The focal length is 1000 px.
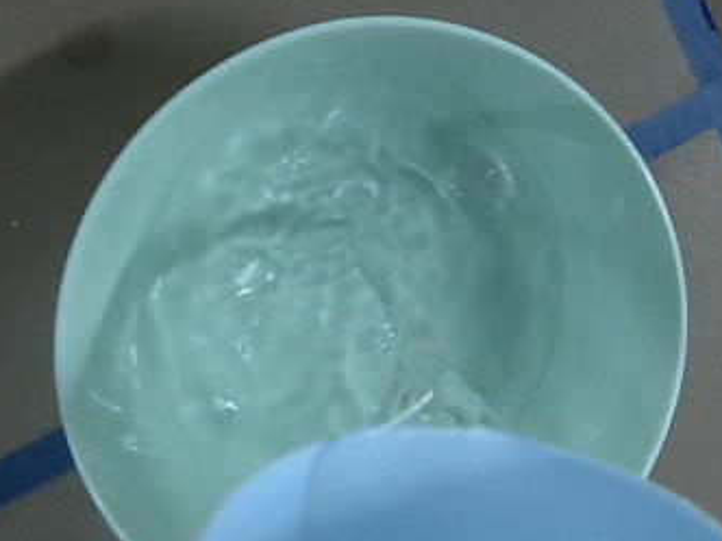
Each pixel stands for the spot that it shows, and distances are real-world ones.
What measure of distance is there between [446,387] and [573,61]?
8.2 cm

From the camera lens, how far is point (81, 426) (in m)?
0.18

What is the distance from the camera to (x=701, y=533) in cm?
16.6

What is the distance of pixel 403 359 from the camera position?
9.08 inches

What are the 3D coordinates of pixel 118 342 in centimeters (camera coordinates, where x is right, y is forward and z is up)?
(-5.0, 21.0, -1.5)

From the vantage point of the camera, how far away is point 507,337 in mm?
230

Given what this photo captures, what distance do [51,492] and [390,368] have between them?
8.0cm

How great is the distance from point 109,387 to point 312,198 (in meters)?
0.06

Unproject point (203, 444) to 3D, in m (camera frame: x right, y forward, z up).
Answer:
(-0.035, 0.225, -0.038)

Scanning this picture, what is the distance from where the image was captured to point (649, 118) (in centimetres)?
23.8

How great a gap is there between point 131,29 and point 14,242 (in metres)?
0.05

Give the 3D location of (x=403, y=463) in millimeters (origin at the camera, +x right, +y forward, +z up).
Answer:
(6, 156, -29)

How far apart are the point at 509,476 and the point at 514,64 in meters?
0.08

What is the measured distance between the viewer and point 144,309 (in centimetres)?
21.8

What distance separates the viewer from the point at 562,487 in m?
0.16

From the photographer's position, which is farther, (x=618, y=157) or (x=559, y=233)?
(x=559, y=233)

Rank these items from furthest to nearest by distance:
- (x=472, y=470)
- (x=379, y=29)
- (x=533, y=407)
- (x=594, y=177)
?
(x=533, y=407) → (x=594, y=177) → (x=379, y=29) → (x=472, y=470)

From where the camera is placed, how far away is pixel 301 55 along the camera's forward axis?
0.18m

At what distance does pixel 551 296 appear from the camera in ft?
0.73

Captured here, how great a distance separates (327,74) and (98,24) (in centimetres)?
5.3

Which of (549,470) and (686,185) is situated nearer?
(549,470)

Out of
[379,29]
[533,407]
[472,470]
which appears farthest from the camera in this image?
[533,407]
